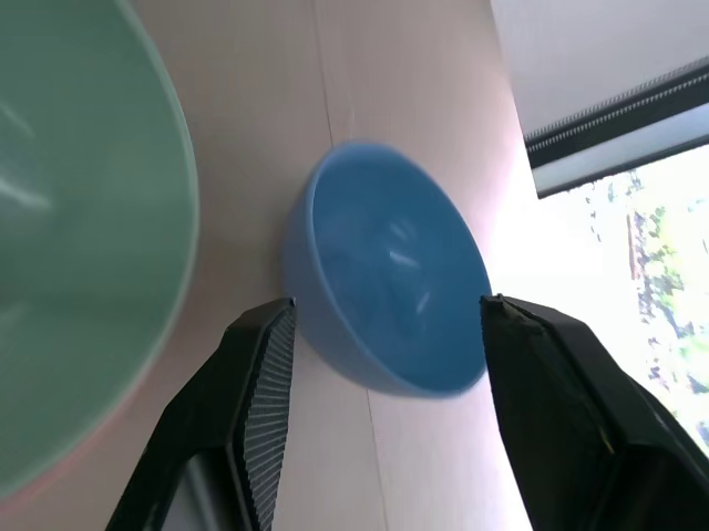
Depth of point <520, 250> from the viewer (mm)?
roughly 508 mm
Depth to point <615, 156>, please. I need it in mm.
roughly 862 mm
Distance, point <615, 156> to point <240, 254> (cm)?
roughly 90 cm
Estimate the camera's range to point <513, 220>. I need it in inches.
roughly 20 in
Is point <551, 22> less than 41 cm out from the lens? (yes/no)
no
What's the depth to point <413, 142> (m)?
roughly 0.37 m
